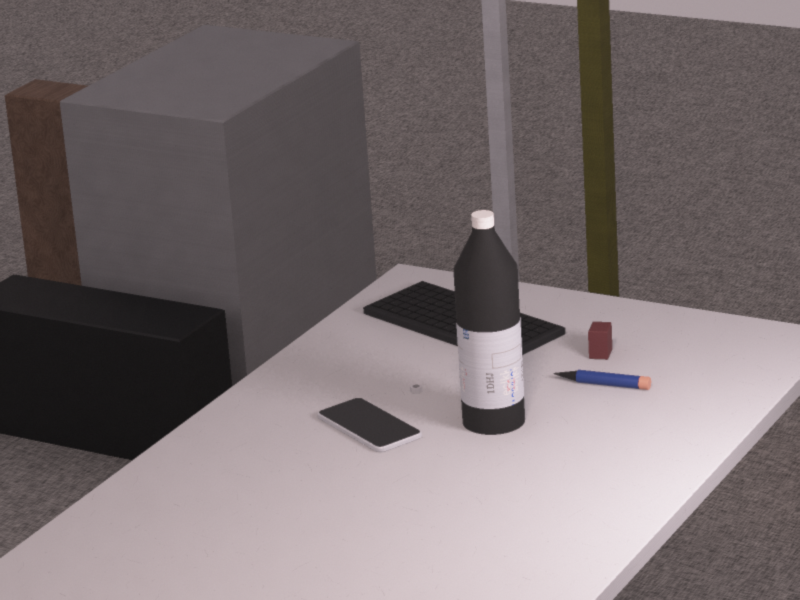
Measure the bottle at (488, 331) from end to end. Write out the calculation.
Real span ~ 31.8 cm
Endpoints: (482, 210), (494, 434)
Span in pixels = sqrt((494 - 482)**2 + (434 - 210)**2) = 224 px
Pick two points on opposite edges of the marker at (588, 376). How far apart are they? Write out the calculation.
Real span ~ 14.5 cm
Endpoints: (554, 373), (650, 383)
Span in pixels = sqrt((650 - 554)**2 + (383 - 373)**2) = 97 px
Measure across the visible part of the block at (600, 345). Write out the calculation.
Real span ~ 5.4 cm
Endpoints: (600, 322), (600, 359)
Span in pixels = 359 - 322 = 37 px
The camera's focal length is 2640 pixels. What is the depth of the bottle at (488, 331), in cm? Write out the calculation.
Distance from the camera = focal length * real span / span in pixels = 2640 * 31.8 / 224 = 374.8 cm
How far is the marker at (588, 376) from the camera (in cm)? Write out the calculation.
Distance from the camera = focal length * real span / span in pixels = 2640 * 14.5 / 97 = 394.6 cm
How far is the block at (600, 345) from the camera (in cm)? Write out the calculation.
Distance from the camera = focal length * real span / span in pixels = 2640 * 5.4 / 37 = 385.3 cm
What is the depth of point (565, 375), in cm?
379.8
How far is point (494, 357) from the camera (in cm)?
361.3
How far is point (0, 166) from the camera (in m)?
7.62
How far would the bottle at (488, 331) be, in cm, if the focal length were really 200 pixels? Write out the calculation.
Distance from the camera = focal length * real span / span in pixels = 200 * 31.8 / 224 = 28.4 cm
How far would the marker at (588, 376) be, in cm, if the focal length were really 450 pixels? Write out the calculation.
Distance from the camera = focal length * real span / span in pixels = 450 * 14.5 / 97 = 67.3 cm
